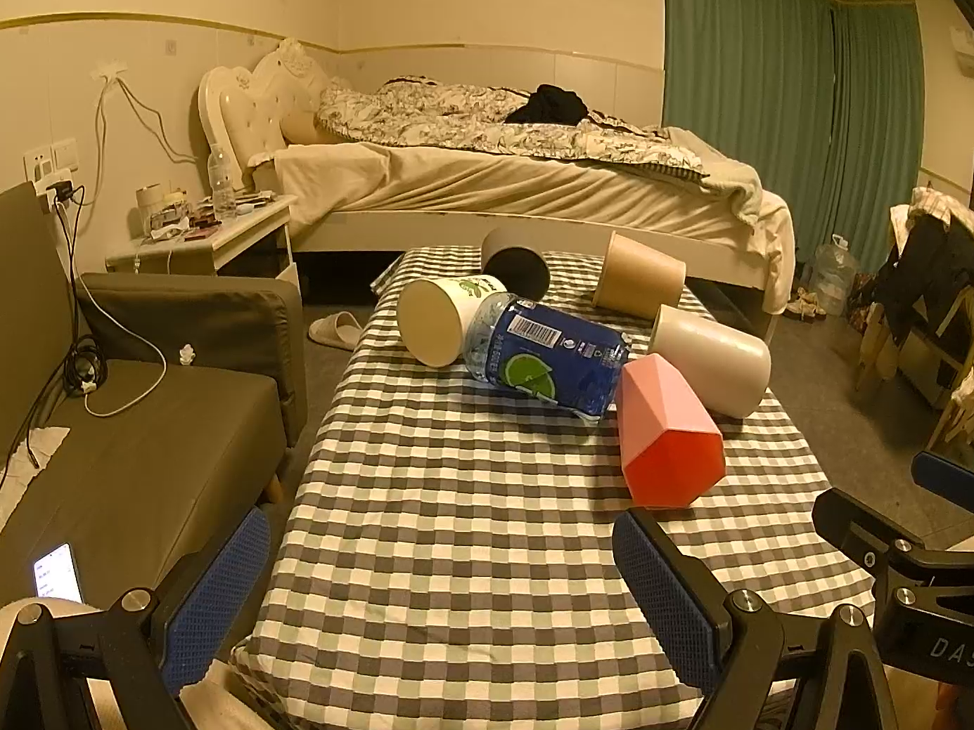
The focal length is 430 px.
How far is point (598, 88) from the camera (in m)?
2.099
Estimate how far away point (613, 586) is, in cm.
19.7
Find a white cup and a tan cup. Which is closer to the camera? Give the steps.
White cup: pixel (434, 308), depth: about 32.8 cm
Tan cup: pixel (641, 279), depth: about 39.2 cm
Comparison: 32.8 < 39.2
Answer: white cup
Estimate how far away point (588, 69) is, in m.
2.036
